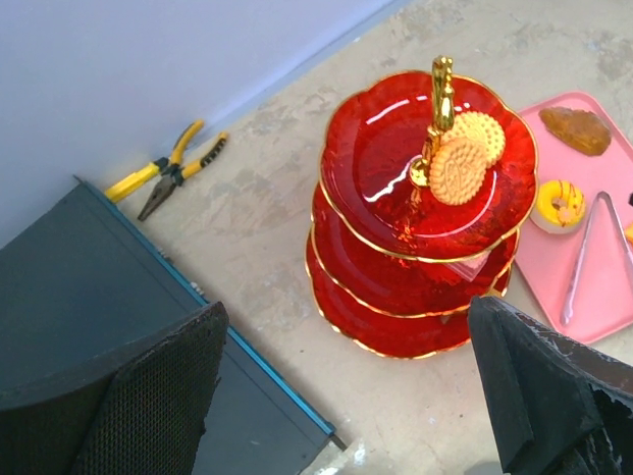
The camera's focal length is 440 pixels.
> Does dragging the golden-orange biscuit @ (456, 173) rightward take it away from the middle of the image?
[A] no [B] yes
[B]
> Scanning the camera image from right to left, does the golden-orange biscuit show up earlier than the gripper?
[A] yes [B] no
[A]
